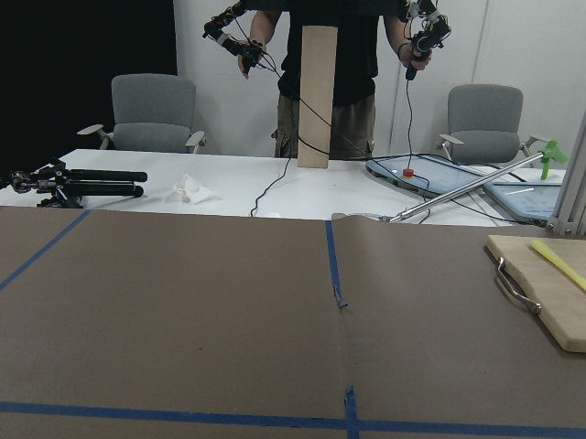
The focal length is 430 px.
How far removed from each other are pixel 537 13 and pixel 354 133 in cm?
148.1

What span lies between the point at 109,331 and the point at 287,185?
2.498 ft

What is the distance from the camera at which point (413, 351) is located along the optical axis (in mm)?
433

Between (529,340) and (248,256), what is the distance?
35.2 cm

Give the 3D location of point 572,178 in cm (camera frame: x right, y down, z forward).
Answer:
(42.2, -6.5, 64.2)

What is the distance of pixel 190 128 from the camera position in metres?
2.251

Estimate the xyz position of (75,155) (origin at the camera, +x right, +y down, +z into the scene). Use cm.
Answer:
(-66.8, -20.2, 130.3)

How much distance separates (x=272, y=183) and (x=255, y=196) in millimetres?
102

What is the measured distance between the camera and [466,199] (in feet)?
3.619

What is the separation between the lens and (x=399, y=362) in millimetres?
417

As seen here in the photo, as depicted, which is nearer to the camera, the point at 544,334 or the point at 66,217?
the point at 544,334

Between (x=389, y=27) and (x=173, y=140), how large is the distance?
1.250 meters

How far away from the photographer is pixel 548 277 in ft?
1.750

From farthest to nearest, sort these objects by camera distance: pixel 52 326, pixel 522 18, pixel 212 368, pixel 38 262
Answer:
pixel 522 18 > pixel 38 262 > pixel 52 326 > pixel 212 368

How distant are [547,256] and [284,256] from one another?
1.169ft

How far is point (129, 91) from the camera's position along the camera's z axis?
217.6cm

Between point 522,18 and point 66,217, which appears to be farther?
point 522,18

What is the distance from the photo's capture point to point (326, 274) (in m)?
0.557

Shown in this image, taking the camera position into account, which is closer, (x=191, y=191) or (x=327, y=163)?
(x=191, y=191)

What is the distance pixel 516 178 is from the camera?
1.223 metres

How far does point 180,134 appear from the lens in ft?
7.208

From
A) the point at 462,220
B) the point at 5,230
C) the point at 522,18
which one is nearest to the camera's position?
the point at 5,230

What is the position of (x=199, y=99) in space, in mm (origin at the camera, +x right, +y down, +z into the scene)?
(-545, -710, 2460)
